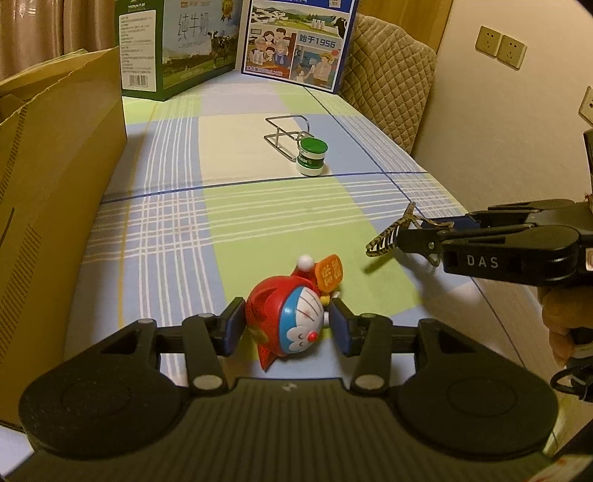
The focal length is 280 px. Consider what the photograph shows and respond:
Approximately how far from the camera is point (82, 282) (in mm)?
164

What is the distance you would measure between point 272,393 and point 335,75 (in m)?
0.588

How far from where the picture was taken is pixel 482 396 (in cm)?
4.5

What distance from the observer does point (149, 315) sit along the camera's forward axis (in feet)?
0.530

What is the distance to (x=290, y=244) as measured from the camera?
0.743 feet

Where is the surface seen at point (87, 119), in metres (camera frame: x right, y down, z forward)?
(-0.171, -0.098, 0.173)

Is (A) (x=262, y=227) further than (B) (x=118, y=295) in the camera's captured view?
Yes

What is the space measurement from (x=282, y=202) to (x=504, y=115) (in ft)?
2.446

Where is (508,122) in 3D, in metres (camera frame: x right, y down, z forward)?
(0.615, -0.318, 0.546)

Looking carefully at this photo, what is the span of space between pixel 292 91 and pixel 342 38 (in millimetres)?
154

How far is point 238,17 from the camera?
0.473 m

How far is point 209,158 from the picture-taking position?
0.296 metres

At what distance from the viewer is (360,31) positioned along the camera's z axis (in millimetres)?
540

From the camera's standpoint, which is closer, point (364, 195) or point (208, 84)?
point (364, 195)

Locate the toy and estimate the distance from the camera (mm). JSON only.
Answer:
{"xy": [293, 319], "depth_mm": 130}

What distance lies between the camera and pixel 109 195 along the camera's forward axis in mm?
231

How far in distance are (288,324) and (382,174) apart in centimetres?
26.2

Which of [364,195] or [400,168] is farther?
[400,168]
